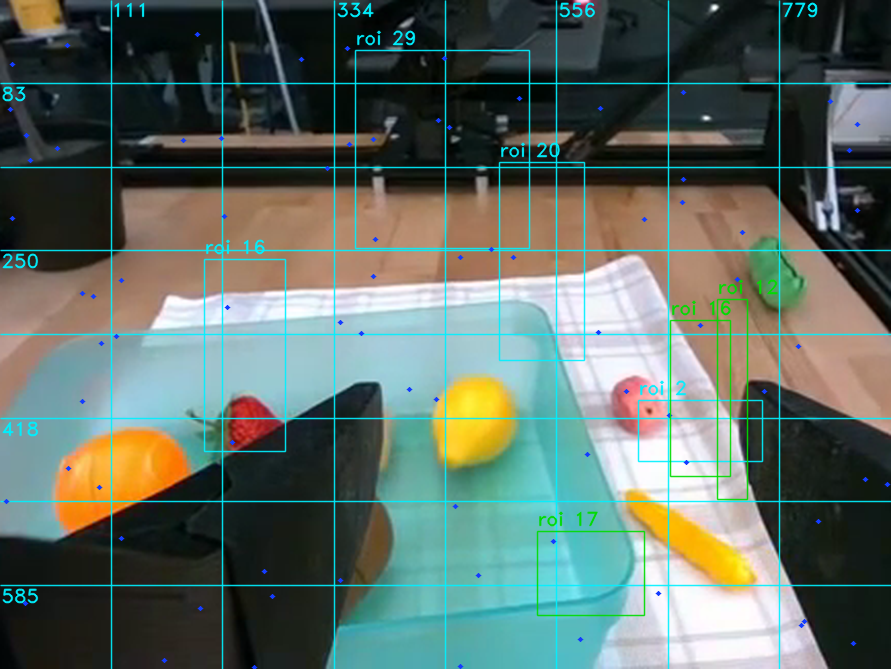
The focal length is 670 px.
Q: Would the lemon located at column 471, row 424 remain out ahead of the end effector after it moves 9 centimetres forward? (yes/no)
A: Yes
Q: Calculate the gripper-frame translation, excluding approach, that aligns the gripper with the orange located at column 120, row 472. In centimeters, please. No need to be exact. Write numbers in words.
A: Left: seventeen centimetres, down: eleven centimetres
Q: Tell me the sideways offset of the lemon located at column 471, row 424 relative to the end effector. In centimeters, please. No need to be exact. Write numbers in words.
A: Left: two centimetres
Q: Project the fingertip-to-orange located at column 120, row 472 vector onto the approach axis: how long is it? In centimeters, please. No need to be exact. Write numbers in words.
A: Fifteen centimetres
